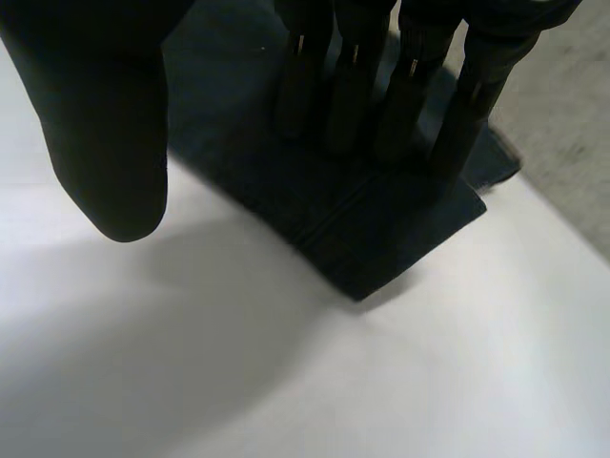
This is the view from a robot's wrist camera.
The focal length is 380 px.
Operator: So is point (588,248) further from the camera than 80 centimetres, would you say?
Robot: no
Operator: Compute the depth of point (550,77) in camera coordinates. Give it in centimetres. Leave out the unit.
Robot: 51.9
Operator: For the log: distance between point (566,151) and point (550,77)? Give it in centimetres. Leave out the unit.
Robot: 10.5
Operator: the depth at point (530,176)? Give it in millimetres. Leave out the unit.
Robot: 556
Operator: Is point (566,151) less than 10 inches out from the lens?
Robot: no
